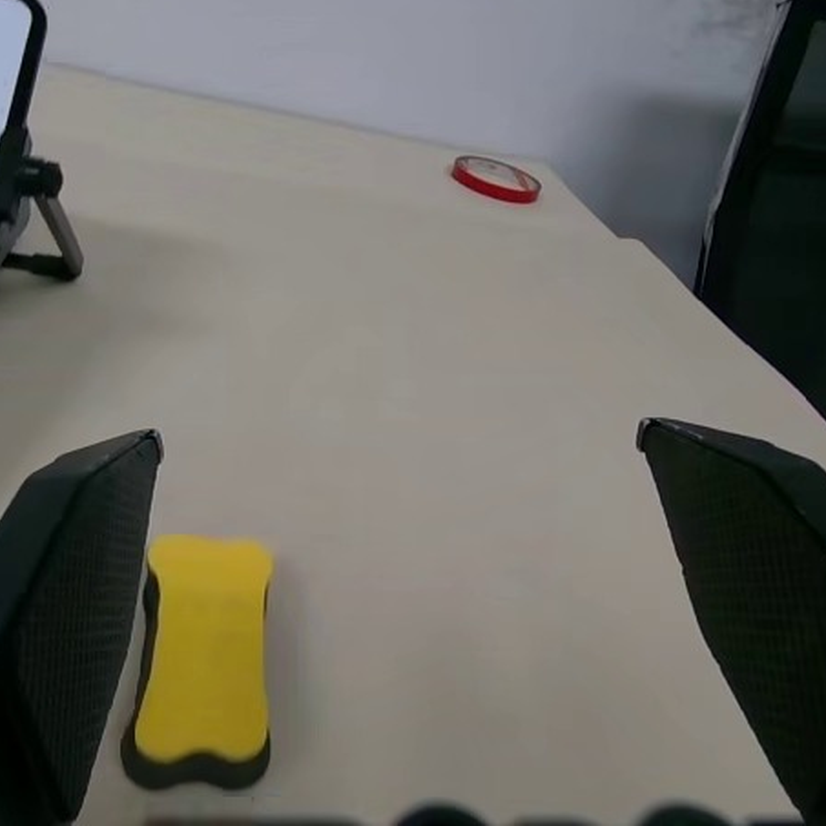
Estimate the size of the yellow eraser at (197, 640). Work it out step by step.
True span ≈ 6.6 cm
Endpoints: (195, 782), (200, 537)
Span in pixels = sqrt((200 - 195)^2 + (782 - 537)^2) = 245 px
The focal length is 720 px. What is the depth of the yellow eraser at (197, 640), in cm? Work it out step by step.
Depth = focal length * true span / span in pixels = 720 * 6.6 / 245 = 19.4 cm
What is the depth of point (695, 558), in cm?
9.0
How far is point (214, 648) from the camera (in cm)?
19.2
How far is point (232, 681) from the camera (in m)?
0.186
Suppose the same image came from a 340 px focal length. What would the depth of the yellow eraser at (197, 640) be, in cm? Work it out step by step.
Depth = focal length * true span / span in pixels = 340 * 6.6 / 245 = 9.2 cm
